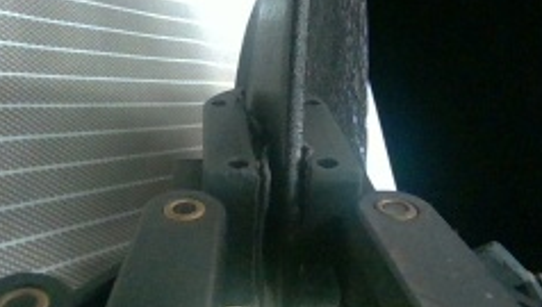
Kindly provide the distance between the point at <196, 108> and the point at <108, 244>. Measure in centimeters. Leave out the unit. 10.2
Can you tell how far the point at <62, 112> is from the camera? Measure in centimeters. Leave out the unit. 20.0
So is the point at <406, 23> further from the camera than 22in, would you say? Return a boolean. True
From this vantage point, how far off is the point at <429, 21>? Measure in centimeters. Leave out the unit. 114.2
